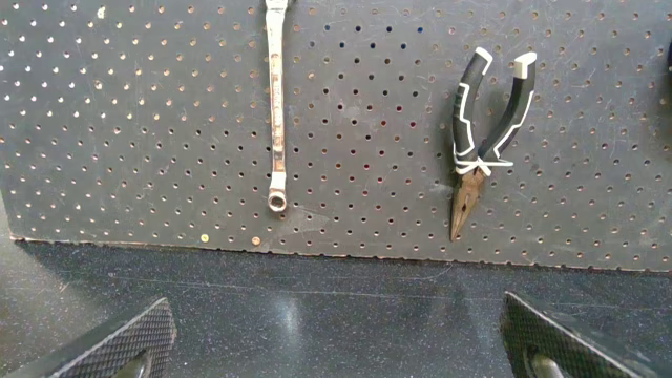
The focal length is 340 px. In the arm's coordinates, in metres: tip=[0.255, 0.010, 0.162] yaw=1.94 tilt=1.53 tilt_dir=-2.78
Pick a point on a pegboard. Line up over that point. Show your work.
Pegboard: at (137, 110)
Spot straight below the gripper: below the picture
Error right in the picture ≈ -0.191 m
Error up in the picture ≈ 0.229 m
Picture right, in the arm's axes = (cos(yaw), sin(yaw)) = (cos(1.94), sin(1.94)) = (-0.361, 0.933)
Picture up, in the arm's axes = (-sin(yaw), cos(yaw)) = (-0.933, -0.361)
Move = error right · picture right + error up · picture up = -0.191 · (-0.361, 0.933) + 0.229 · (-0.933, -0.361) = (-0.145, -0.261) m
Target = tip + move = (0.255, 0.010) + (-0.145, -0.261) = (0.110, -0.251) m
Distance to move = √((-0.145)² + (-0.261)²) = 0.299 m
Lined up before moving (within 0.02 m)? 0.299 ≥ 0.02, so no
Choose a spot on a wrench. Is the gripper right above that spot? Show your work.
Wrench: at (274, 21)
Spot straight below the gripper: below the picture
Error right in the picture ≈ -0.062 m
Error up in the picture ≈ 0.239 m
Picture right, in the arm's axes = (cos(yaw), sin(yaw)) = (cos(1.94), sin(1.94)) = (-0.361, 0.933)
Picture up, in the arm's axes = (-sin(yaw), cos(yaw)) = (-0.933, -0.361)
Move = error right · picture right + error up · picture up = -0.062 · (-0.361, 0.933) + 0.239 · (-0.933, -0.361) = (-0.201, -0.144) m
Target = tip + move = (0.255, 0.010) + (-0.201, -0.144) = (0.054, -0.134) m
Distance to move = √((-0.201)² + (-0.144)²) = 0.247 m
Lined up (within 0.02 m)? 0.247 ≥ 0.02, so no
